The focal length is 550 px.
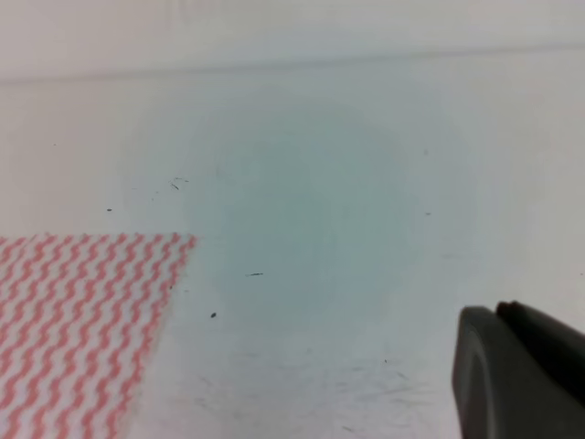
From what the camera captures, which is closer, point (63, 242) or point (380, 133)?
point (63, 242)

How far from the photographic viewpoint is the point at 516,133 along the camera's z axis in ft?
1.688

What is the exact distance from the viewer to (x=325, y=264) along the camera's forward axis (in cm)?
38.1

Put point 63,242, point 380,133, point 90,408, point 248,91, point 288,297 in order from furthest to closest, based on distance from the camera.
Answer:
point 248,91, point 380,133, point 63,242, point 288,297, point 90,408

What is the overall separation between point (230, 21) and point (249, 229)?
327 millimetres

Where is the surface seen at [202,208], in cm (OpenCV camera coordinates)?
(-6.5, -2.2, 45.3)

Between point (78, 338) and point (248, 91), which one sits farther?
point (248, 91)

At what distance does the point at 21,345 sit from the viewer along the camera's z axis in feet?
1.100

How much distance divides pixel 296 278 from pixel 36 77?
50.0 cm

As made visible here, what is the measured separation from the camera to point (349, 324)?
0.332m

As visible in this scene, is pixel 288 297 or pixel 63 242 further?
pixel 63 242

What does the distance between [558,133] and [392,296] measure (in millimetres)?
273

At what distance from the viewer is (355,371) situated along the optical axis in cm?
30.1

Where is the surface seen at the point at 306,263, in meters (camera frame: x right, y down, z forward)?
(0.017, 0.020, 0.383)

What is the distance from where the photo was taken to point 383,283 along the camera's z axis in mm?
360

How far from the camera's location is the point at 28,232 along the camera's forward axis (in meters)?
0.437

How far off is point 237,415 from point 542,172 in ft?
1.068

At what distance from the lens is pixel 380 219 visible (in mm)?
422

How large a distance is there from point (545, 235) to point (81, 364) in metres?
0.315

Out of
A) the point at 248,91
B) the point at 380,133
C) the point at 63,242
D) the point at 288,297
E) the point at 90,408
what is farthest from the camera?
the point at 248,91

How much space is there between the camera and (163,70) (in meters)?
0.679

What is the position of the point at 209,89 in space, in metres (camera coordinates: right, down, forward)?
(-0.086, -0.173, 0.660)

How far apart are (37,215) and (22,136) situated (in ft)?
0.567
